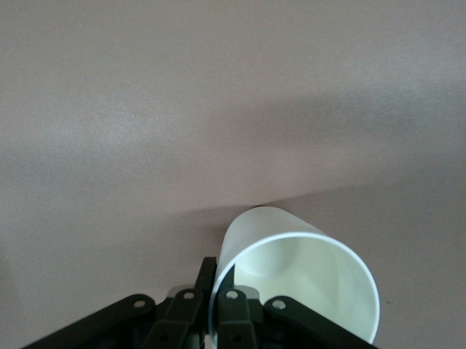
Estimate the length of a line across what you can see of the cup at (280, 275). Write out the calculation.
Real span: about 7.6 cm
Edge pixels: (215, 278), (369, 273)
Span in the image = sqrt((369 - 215)^2 + (278 - 273)^2) = 154 px
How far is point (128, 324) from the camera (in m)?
0.102
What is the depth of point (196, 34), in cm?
18.0
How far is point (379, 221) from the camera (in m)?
0.199
